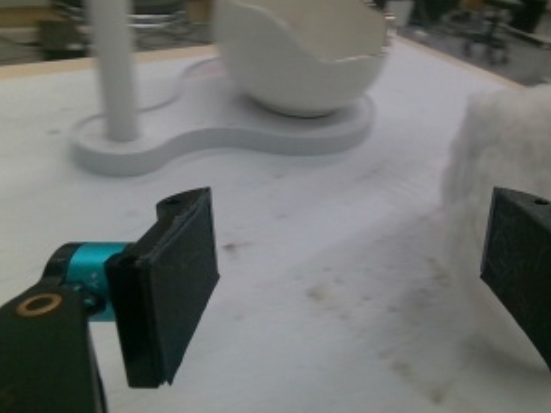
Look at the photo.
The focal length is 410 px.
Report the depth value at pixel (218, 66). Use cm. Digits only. 38.9
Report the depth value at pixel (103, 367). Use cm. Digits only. 15.8
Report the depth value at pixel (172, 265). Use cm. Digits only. 8.2
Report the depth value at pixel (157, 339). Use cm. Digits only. 7.6
